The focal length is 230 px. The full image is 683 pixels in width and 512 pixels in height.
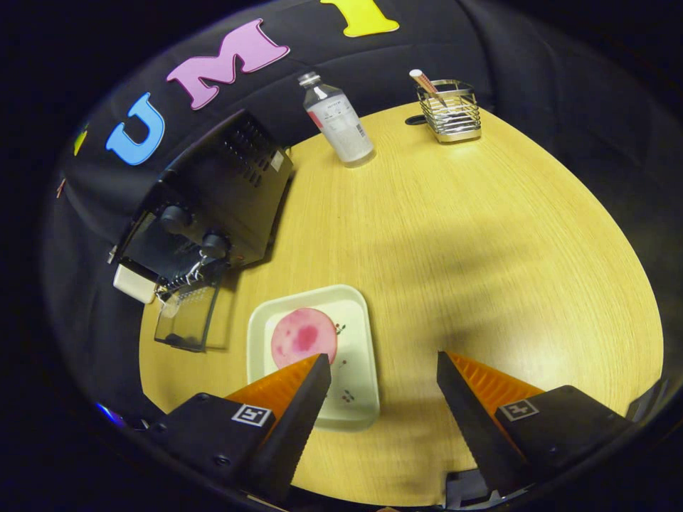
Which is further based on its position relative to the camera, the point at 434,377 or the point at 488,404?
the point at 434,377

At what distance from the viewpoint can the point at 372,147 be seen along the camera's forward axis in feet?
1.09

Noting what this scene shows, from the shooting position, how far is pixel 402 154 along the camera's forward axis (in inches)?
12.14

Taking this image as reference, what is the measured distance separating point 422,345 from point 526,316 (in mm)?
90

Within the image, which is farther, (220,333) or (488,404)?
(220,333)

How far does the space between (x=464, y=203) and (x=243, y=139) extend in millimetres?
323

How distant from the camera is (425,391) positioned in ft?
0.47

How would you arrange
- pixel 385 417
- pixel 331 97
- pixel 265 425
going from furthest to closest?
1. pixel 331 97
2. pixel 385 417
3. pixel 265 425

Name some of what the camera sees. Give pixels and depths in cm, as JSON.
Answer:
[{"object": "white label", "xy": [339, 121], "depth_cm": 27.8}]

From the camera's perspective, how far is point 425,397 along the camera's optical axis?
0.457 ft

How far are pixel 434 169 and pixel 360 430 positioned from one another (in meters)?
0.33

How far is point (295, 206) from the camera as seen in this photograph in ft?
1.17

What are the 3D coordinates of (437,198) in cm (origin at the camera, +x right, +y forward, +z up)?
(10.3, 23.5, 7.5)

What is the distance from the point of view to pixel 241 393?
87mm

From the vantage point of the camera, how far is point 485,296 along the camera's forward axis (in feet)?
0.52

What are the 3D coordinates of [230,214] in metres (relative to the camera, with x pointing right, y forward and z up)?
(-0.133, 0.252, 0.057)

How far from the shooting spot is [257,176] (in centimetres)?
31.1

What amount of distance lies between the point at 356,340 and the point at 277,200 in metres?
0.27
